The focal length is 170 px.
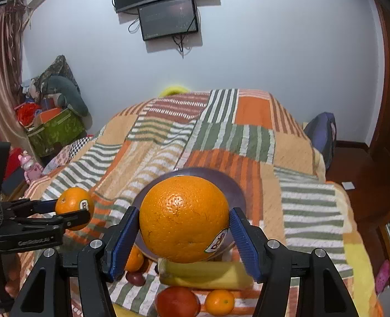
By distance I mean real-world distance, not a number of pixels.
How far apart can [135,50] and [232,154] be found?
1.186 m

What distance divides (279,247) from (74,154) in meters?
0.997

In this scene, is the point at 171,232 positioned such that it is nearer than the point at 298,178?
Yes

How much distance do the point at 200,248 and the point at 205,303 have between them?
0.355 feet

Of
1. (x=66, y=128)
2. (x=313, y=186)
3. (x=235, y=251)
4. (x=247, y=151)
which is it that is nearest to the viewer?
(x=235, y=251)

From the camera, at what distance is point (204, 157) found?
37.5cm

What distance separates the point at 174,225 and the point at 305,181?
0.297 meters

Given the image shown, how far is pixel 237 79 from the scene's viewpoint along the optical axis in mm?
1149

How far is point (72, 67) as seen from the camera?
110.3cm

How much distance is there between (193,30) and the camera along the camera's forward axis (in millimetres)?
897

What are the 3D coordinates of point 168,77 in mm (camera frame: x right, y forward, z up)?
(-193, 1189, 616)

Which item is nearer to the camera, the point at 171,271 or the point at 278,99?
the point at 171,271

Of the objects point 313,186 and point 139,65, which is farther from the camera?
point 139,65

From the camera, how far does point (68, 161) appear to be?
76.8cm

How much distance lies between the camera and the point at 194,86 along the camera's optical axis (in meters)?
1.214

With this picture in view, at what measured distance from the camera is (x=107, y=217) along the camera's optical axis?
267 mm

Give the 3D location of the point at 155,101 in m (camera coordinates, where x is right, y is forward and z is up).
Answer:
(-0.135, 0.570, 0.202)

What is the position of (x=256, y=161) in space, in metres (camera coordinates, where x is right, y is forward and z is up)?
(0.143, 0.379, -0.005)

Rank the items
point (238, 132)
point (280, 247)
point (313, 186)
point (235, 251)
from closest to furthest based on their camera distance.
1. point (280, 247)
2. point (235, 251)
3. point (313, 186)
4. point (238, 132)

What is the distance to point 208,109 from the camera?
520mm

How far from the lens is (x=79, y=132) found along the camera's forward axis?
4.489 feet

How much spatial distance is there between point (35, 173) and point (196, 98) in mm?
939

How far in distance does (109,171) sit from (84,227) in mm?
165
